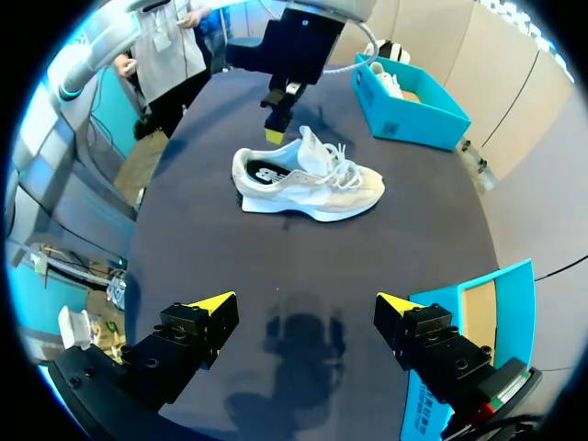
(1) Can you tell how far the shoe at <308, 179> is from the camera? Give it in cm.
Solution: 29.1 centimeters.
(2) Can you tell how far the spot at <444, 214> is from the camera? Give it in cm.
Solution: 38.5 centimeters.
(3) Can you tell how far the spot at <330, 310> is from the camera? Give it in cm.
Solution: 31.0 centimeters.
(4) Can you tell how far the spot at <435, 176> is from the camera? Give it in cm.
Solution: 42.7 centimeters.
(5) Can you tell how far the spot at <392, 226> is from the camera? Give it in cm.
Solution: 37.1 centimeters.
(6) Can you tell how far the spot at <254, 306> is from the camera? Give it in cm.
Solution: 31.0 centimeters.
